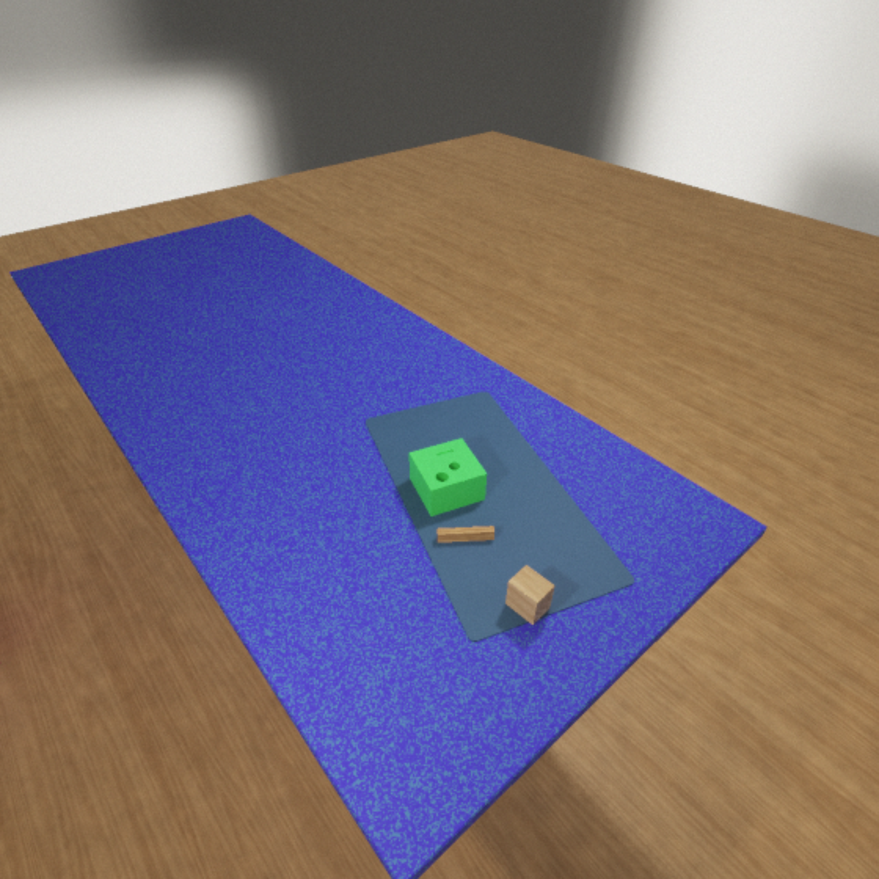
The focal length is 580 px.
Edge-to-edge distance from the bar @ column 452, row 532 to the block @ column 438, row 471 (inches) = 1.7
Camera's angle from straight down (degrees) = 50
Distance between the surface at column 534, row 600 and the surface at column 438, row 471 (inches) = 10.8
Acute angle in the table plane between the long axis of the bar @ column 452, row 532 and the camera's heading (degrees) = 86
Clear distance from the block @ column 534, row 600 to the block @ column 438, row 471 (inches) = 7.1
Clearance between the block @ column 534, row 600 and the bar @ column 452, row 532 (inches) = 3.8
